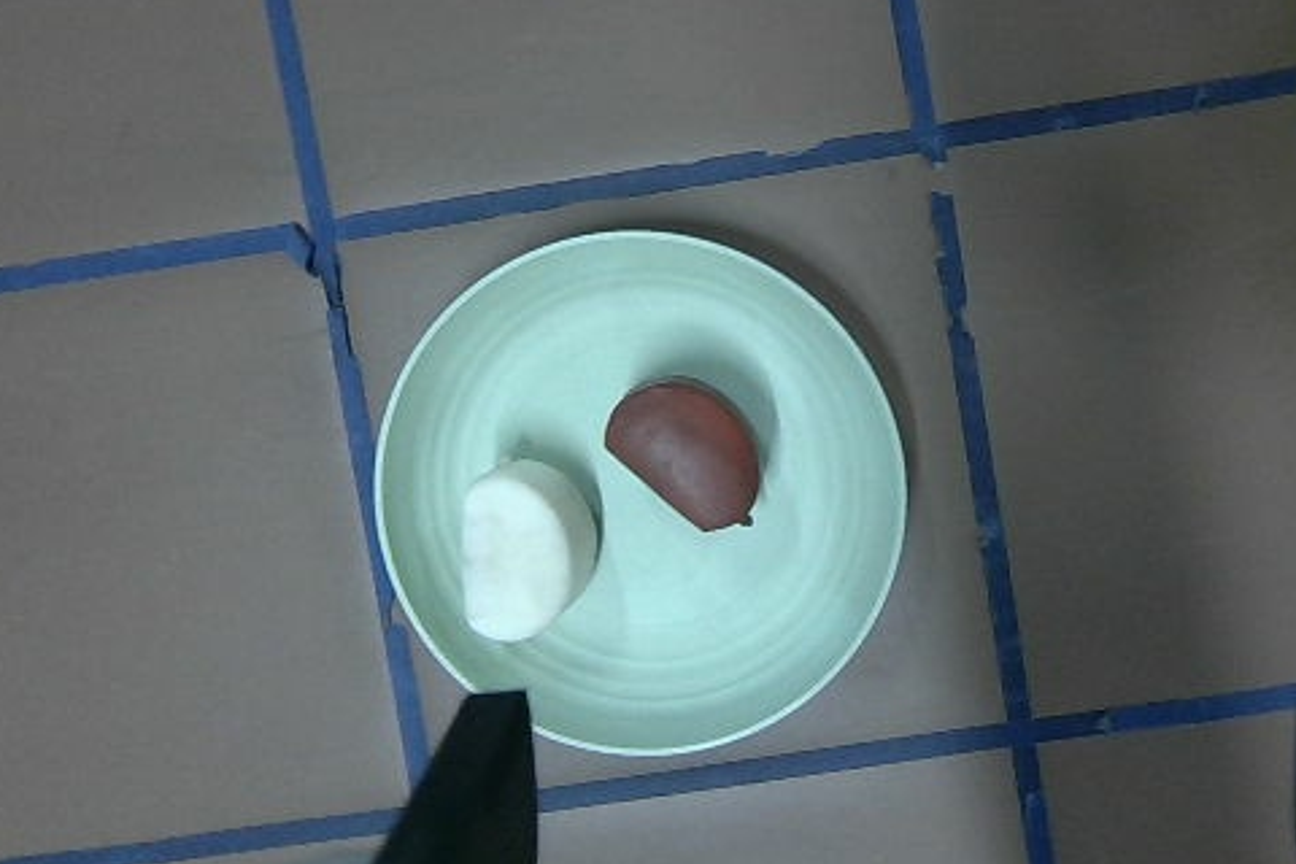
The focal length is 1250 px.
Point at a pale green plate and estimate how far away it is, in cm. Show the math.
Pixel: (703, 633)
Edge pixels: (414, 356), (869, 626)
Apparent size = √((869 − 414)² + (626 − 356)²) = 529 px
Physical size ≈ 20.6 cm
Depth = focal length × physical size / apparent size = 1250 × 20.6 / 529 = 48.7 cm
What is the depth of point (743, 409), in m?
0.490
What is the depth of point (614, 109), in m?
0.488
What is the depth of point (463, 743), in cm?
13.4
